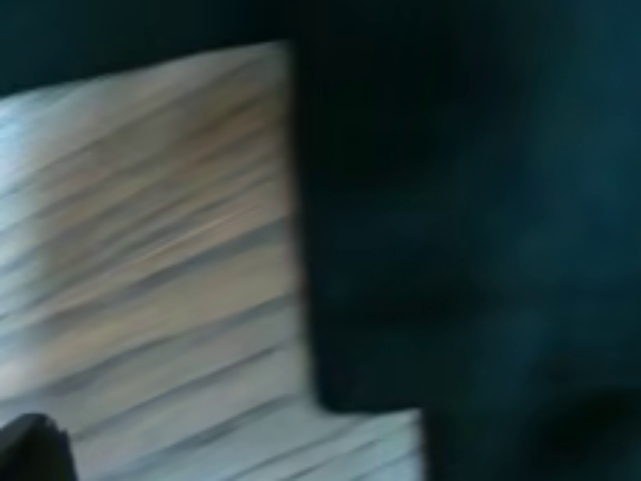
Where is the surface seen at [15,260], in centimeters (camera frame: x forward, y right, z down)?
(14.8, -4.8, 0.3)

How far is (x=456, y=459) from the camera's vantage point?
16.2cm

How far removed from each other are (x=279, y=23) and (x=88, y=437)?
2.93 inches

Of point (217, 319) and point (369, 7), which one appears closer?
point (369, 7)

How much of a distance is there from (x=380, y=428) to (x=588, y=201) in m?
0.053

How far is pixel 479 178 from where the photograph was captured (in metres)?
0.142

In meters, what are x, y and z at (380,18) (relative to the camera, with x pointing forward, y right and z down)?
(0.131, 0.009, -0.033)

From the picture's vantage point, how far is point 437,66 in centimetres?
13.4

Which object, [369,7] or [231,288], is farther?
[231,288]

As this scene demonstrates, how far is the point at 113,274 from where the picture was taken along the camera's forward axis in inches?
5.91

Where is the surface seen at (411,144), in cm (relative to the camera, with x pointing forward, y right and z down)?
(14.1, 1.4, -1.5)

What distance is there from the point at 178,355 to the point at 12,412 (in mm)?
28

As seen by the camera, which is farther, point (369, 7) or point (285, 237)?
point (285, 237)

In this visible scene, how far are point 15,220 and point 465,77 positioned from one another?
74mm

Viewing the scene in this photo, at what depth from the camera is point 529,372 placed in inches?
6.18

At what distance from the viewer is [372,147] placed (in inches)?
5.60

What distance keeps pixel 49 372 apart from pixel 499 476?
7.8cm

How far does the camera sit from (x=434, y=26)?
0.431 ft

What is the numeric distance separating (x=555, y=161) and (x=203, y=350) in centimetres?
6.5

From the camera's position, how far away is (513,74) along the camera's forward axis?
0.133 m

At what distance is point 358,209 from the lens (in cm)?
14.6
